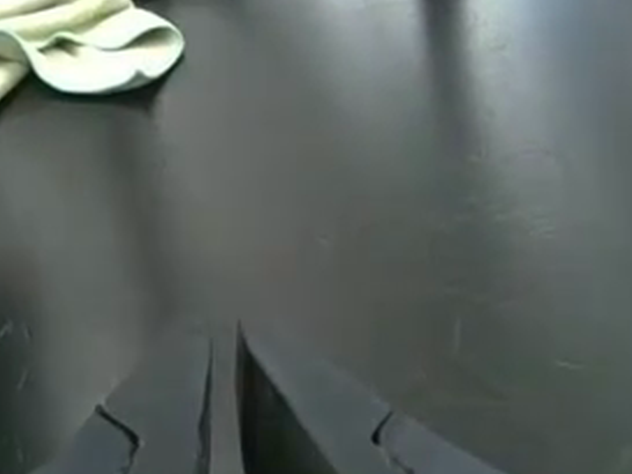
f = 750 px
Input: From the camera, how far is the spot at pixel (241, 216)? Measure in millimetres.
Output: ~382 millimetres
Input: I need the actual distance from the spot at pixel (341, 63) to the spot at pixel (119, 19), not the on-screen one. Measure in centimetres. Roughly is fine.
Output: ~21 centimetres
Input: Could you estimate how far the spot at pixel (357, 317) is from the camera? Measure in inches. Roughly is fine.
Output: ~12 inches
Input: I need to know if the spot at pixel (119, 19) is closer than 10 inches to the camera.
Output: no
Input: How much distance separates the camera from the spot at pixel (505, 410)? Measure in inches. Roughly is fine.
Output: ~11 inches
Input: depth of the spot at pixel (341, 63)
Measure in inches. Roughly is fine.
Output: ~20 inches
